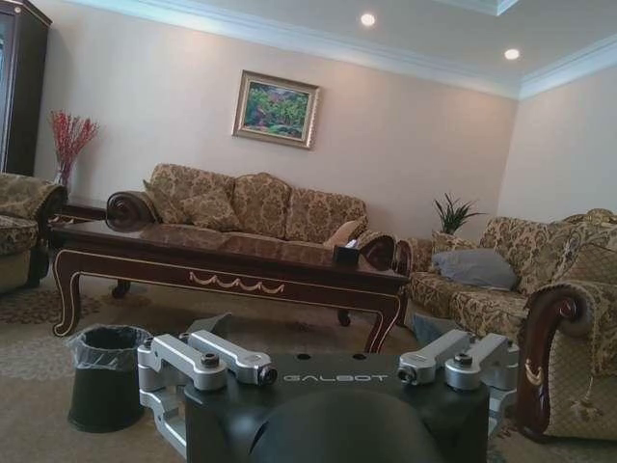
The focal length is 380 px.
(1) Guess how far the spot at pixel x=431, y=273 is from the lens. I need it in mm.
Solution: 2602 millimeters.
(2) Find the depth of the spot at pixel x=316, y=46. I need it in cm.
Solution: 377.2 centimeters.
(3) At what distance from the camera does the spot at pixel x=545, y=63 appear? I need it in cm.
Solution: 362.4 centimeters.
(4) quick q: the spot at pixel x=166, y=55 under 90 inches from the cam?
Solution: No.
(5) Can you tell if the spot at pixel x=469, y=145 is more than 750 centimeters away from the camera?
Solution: No.
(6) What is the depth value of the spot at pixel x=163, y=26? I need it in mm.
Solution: 3577 millimeters.
